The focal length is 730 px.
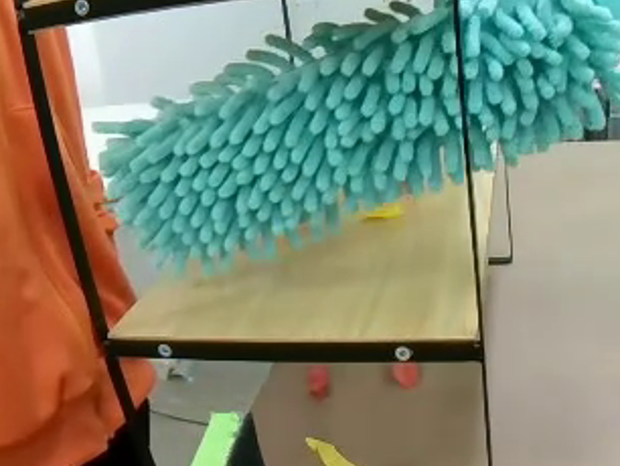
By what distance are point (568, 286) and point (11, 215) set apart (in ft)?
1.646

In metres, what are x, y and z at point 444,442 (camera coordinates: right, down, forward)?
(0.094, 0.151, 0.506)

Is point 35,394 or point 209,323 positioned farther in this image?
point 35,394

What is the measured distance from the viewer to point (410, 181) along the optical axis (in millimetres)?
356

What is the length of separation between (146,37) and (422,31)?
6.432 feet

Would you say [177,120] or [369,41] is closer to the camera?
[369,41]

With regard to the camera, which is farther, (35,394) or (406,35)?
(35,394)

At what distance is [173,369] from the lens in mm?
2257

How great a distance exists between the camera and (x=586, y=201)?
84.7 cm

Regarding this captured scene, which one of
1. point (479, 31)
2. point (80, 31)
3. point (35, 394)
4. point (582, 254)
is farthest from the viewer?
point (80, 31)

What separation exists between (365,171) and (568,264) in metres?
0.434

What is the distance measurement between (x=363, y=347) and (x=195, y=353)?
3.54 inches

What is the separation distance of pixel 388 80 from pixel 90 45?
1752mm

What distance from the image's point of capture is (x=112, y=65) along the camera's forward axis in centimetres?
200.4

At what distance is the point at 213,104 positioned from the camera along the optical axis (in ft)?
1.201

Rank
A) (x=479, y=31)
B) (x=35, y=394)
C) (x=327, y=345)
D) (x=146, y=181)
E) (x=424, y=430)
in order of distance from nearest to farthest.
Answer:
(x=479, y=31)
(x=327, y=345)
(x=146, y=181)
(x=424, y=430)
(x=35, y=394)

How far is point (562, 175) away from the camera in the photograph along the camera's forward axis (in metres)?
0.940

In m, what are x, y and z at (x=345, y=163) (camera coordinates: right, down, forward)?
(0.017, -0.034, 0.355)

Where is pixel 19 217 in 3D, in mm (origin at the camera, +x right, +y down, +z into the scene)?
(-231, -10, 552)

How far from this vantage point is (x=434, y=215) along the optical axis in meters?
0.473

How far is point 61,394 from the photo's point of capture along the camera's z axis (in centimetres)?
58.9

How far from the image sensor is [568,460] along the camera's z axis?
46.3cm

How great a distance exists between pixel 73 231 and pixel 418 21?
20.0 cm
